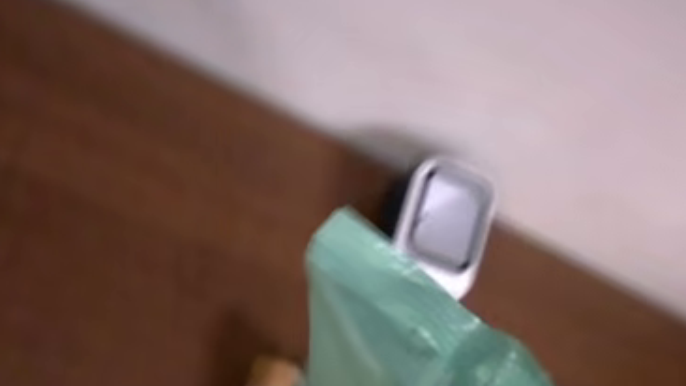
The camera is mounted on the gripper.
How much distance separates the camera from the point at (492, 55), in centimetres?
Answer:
I'd say 46.2 cm.
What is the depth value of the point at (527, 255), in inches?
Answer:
The camera is 26.9 in from the point at (527, 255).
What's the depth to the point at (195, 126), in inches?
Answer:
Around 21.4 in.
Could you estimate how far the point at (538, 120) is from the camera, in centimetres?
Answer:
Approximately 51.4 cm.
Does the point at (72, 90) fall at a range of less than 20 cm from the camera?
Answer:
no
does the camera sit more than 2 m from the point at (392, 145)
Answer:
no
